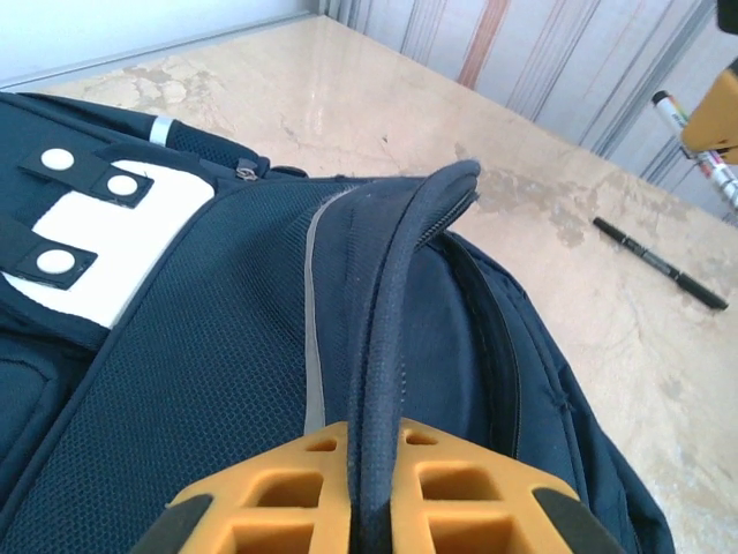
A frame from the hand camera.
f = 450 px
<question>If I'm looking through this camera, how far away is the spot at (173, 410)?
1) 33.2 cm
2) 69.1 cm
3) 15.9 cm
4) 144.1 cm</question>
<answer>3</answer>
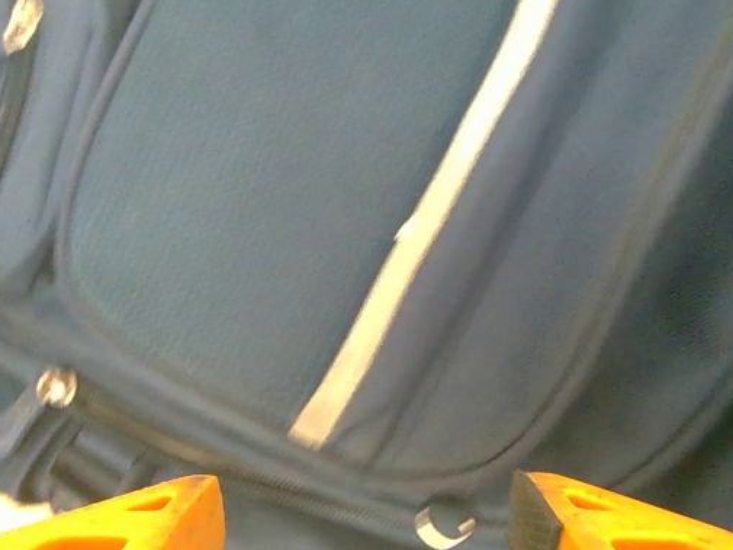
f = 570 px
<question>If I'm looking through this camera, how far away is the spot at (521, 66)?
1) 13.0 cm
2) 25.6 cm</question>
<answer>1</answer>
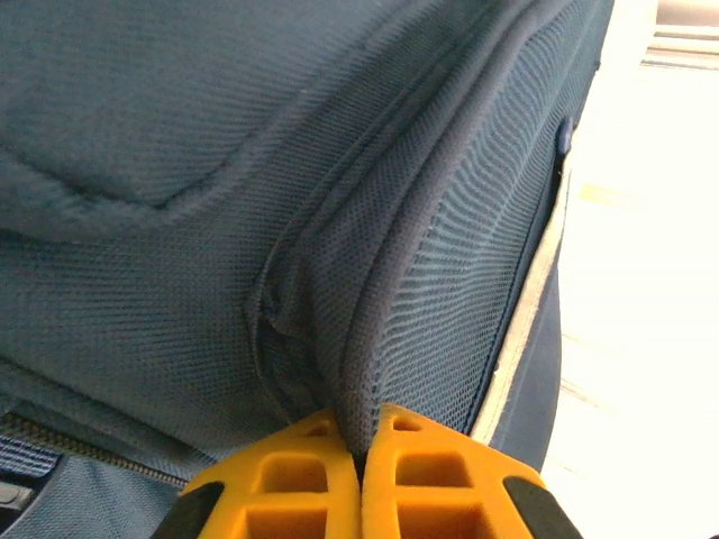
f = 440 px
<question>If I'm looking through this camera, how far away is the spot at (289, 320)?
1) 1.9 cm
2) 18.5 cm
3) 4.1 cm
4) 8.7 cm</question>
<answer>4</answer>
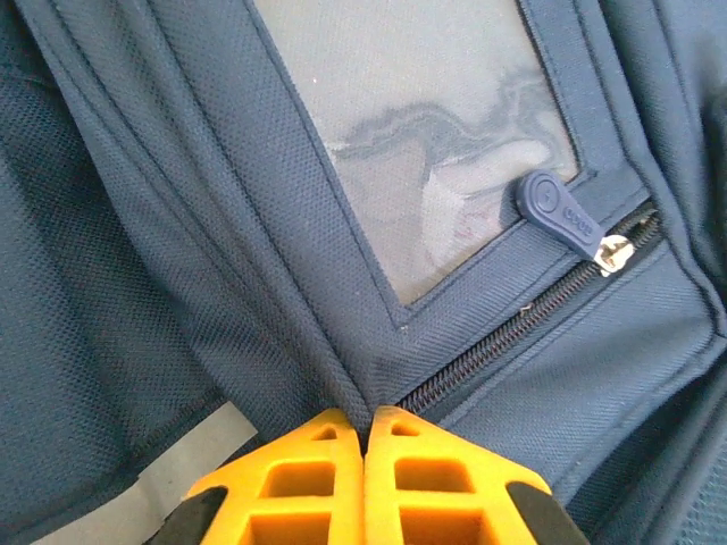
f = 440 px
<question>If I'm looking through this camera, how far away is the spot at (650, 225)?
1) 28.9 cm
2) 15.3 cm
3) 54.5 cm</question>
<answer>2</answer>
